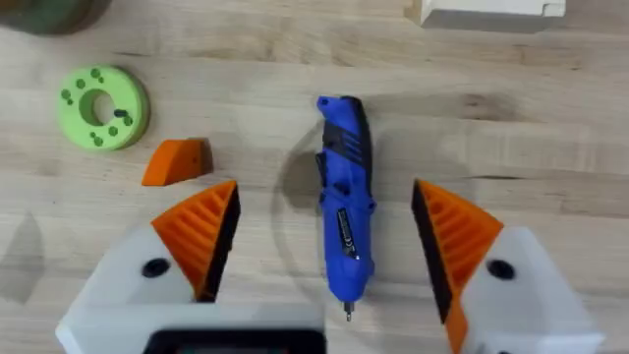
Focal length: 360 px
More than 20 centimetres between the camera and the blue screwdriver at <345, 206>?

Yes

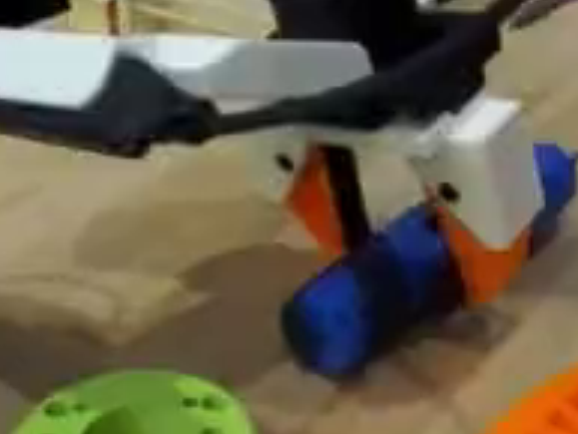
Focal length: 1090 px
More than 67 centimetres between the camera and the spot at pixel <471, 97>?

No

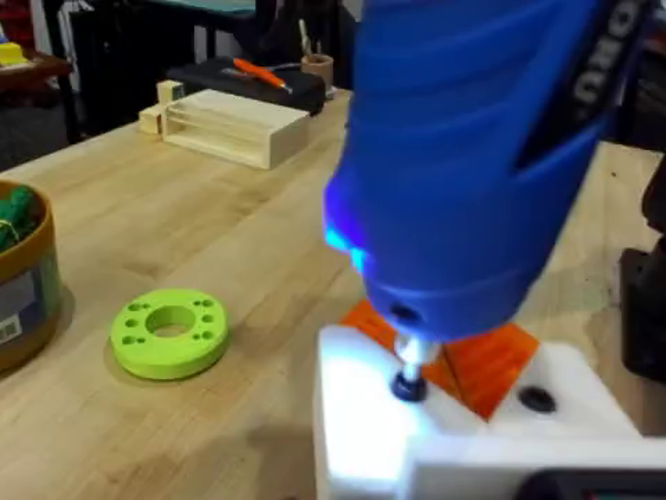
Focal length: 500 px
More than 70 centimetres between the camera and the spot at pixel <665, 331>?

No

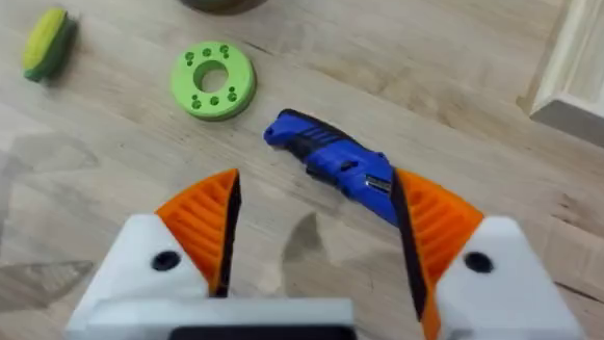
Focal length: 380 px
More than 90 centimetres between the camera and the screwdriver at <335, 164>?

No

